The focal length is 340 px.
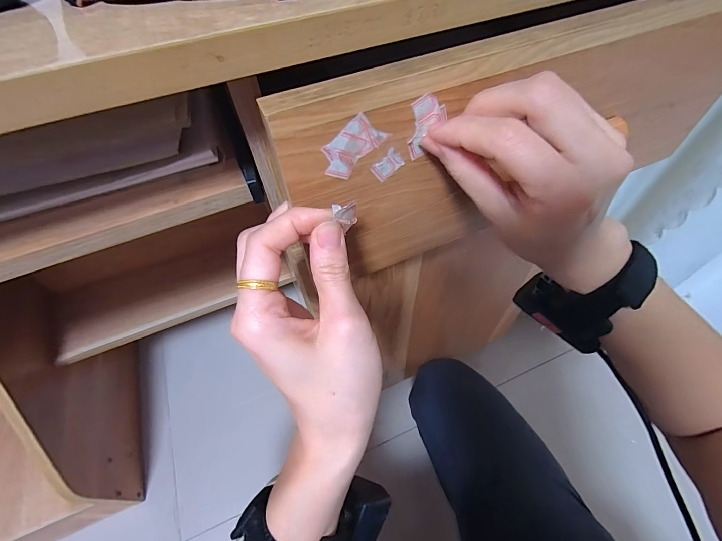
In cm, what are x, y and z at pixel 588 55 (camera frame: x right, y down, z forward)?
(13.2, -12.5, 19.6)

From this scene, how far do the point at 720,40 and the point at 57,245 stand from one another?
47.3 cm

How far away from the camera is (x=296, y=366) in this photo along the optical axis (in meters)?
0.159

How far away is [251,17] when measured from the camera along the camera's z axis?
143mm

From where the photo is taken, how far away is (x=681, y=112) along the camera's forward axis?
29.0cm

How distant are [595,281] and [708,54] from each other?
195mm

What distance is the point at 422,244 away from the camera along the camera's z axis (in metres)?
0.277

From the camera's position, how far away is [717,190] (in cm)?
40.7

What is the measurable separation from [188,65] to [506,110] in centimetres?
13.9

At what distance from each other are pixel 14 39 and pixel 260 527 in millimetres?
253

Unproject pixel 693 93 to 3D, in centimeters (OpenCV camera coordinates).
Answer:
(27.1, -14.4, 27.4)

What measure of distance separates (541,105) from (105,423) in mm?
880

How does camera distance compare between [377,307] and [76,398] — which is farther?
[76,398]

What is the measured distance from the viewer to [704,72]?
257 millimetres

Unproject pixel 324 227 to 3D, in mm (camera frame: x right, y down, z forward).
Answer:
(-18, -22, 171)

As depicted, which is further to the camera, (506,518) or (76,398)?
(76,398)

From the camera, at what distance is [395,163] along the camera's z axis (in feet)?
0.645

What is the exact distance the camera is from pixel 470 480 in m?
0.464

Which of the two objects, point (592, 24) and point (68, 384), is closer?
point (592, 24)

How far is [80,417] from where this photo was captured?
61.0 centimetres

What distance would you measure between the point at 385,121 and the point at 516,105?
61mm

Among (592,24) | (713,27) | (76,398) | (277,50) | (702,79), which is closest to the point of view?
(277,50)

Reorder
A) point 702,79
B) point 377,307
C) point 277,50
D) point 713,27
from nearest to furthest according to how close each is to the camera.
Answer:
1. point 277,50
2. point 713,27
3. point 702,79
4. point 377,307
